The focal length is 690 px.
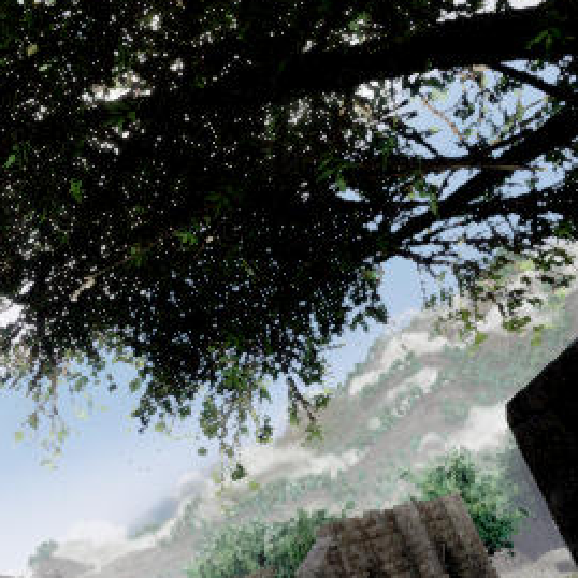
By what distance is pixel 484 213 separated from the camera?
4.49m

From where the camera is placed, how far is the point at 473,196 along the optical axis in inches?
158

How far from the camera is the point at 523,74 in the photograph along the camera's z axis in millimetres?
3452

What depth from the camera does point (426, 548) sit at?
85.4 ft

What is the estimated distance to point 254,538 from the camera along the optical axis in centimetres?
5083

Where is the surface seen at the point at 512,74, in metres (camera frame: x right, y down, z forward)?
(0.97, -0.90, 3.48)

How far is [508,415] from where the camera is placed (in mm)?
5542

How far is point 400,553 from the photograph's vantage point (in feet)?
82.3

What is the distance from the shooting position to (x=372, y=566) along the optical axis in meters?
23.1

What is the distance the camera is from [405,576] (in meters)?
24.4

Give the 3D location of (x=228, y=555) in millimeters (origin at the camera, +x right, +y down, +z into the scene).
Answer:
(-4472, 20123, 48358)

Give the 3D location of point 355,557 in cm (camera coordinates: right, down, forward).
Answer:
(225, 928, 2252)
